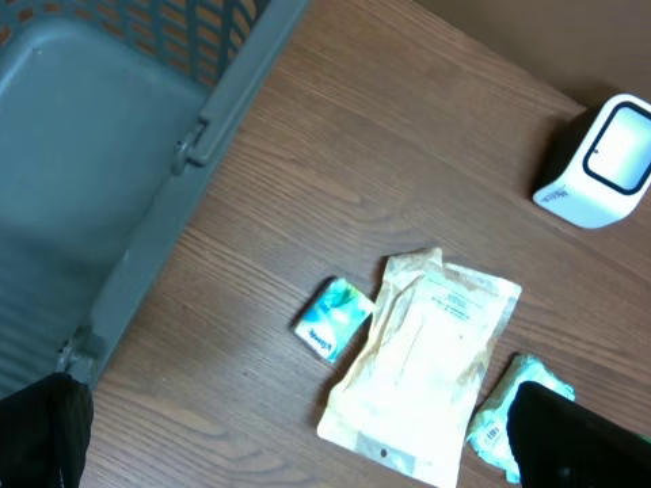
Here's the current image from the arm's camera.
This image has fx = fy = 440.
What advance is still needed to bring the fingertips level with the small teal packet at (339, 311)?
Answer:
Approximately 0.296 meters.
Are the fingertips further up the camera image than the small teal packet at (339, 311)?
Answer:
No.
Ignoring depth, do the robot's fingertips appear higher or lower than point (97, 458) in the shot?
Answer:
Higher.
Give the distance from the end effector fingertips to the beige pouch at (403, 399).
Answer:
Approximately 0.377 meters.
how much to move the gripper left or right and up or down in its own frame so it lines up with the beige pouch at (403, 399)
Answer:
0.108 meters right, 0.257 meters down.
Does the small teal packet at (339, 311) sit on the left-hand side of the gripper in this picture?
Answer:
No.
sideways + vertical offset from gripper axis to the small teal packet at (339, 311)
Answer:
0.045 meters right, 0.180 meters down.
